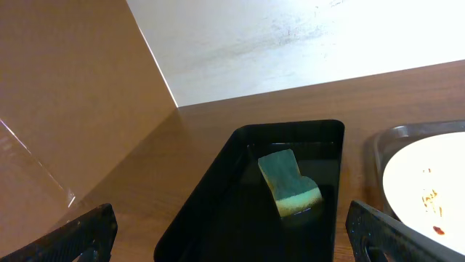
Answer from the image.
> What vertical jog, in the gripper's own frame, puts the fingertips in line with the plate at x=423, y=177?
Down 9.5 centimeters
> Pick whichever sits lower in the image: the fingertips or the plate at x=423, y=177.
The fingertips
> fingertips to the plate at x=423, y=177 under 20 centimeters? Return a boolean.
False
